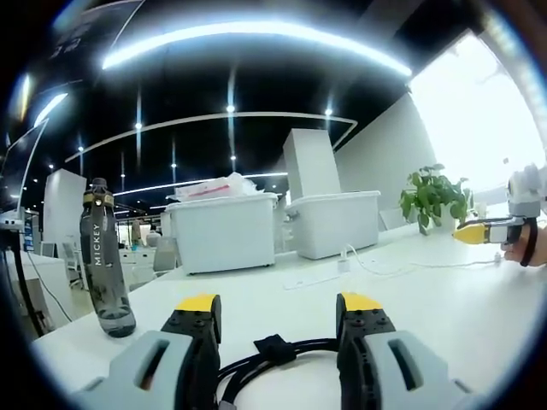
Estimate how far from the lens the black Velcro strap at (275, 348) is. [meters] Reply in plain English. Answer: The black Velcro strap at (275, 348) has a depth from the camera of 0.14 m.
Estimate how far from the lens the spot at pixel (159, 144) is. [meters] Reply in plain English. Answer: The spot at pixel (159, 144) has a depth from the camera of 3.10 m.
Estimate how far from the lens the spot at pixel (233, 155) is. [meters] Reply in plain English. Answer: The spot at pixel (233, 155) has a depth from the camera of 4.20 m.
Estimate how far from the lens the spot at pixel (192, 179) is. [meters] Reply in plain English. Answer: The spot at pixel (192, 179) has a depth from the camera of 4.70 m.
